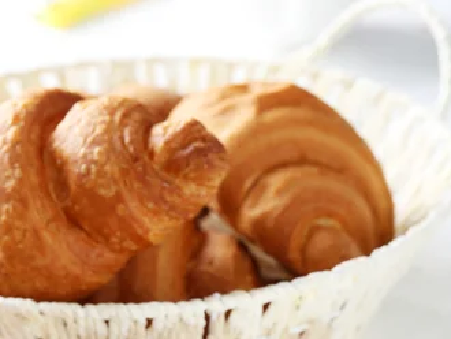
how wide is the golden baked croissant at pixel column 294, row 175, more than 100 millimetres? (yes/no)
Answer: no
